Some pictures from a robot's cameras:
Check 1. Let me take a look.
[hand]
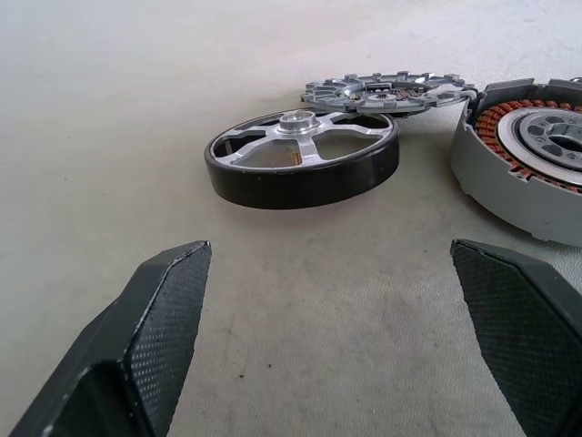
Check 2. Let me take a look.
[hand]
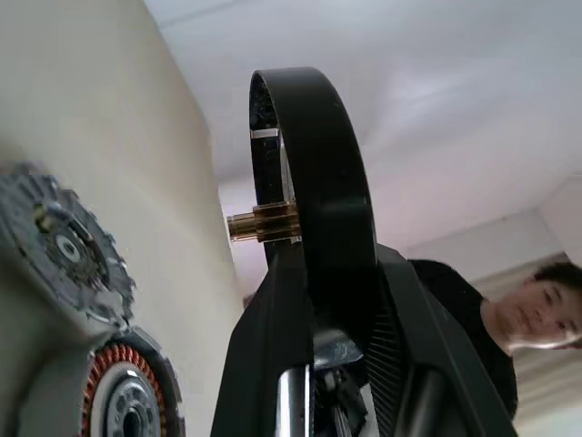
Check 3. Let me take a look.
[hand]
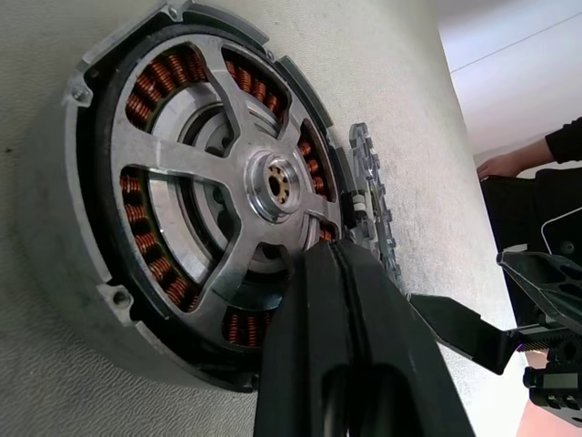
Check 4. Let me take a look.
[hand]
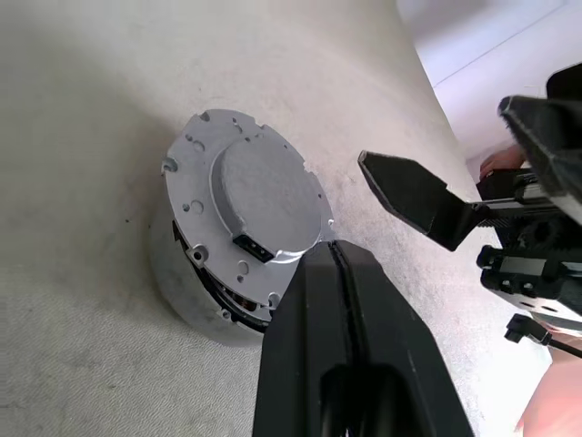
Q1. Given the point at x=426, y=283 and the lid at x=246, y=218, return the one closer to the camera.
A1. the lid at x=246, y=218

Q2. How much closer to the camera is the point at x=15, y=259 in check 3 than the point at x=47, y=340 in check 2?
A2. 7.9cm

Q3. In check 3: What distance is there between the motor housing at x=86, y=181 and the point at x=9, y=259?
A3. about 2.6cm

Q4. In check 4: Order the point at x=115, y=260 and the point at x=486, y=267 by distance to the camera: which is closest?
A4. the point at x=115, y=260

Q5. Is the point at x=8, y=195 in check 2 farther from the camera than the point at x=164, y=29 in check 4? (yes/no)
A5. no

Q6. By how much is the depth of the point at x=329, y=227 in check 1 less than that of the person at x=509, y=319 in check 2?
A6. 74.1cm

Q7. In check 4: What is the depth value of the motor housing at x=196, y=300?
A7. about 12.5cm

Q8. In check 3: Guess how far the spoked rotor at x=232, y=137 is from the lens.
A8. about 10.5cm

